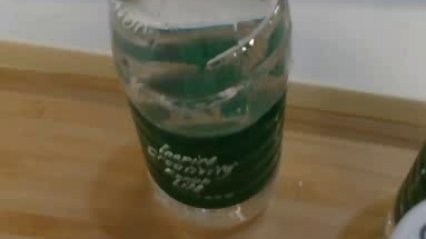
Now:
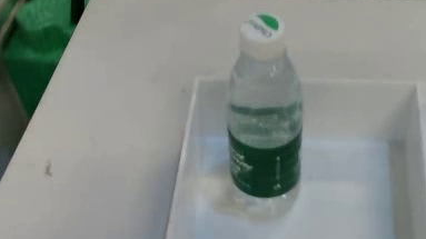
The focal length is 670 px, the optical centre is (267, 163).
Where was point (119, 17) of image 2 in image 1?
out of view
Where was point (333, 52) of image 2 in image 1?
out of view
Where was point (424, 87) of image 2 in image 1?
out of view
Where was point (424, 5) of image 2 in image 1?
out of view
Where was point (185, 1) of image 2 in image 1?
out of view
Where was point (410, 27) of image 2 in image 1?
out of view
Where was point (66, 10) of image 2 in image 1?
out of view
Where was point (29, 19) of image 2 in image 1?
out of view
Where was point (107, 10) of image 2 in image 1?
out of view
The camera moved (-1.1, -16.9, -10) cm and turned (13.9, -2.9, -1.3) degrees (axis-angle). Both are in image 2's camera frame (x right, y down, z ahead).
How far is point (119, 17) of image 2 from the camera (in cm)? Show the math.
Same point in image 1: out of view, so can't triangulate
Estimated depth ≈ 77.7 cm
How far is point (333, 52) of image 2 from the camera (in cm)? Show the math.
Same point in image 1: out of view, so can't triangulate
Estimated depth ≈ 73.0 cm
